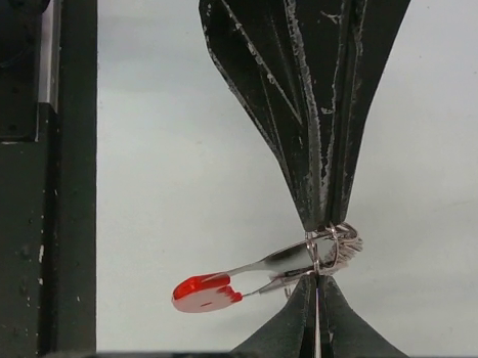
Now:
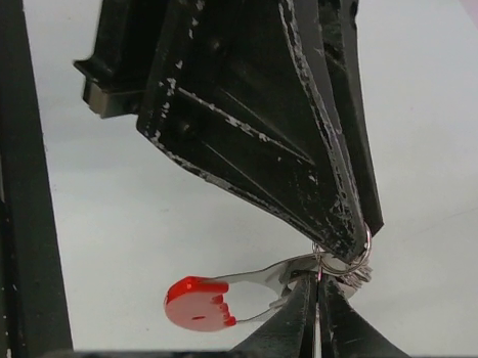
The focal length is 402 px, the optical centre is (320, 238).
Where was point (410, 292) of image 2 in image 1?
[429, 264]
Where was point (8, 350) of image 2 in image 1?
[42, 246]
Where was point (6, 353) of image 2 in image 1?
[40, 248]
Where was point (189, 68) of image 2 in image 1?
moved
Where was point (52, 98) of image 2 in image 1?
[112, 19]
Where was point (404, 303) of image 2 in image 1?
[420, 274]
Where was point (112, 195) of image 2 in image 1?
[152, 121]
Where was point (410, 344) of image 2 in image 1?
[418, 316]
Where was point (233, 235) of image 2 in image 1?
[260, 177]
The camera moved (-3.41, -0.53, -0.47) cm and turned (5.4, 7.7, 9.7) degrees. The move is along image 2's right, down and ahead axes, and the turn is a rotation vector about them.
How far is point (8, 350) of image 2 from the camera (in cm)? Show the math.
Same point in image 1: (42, 246)
Lens distortion: too large to triangulate
Depth ≈ 31.1 cm
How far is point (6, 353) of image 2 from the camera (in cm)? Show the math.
Same point in image 1: (40, 248)
Lens distortion: too large to triangulate
Depth ≈ 30.9 cm
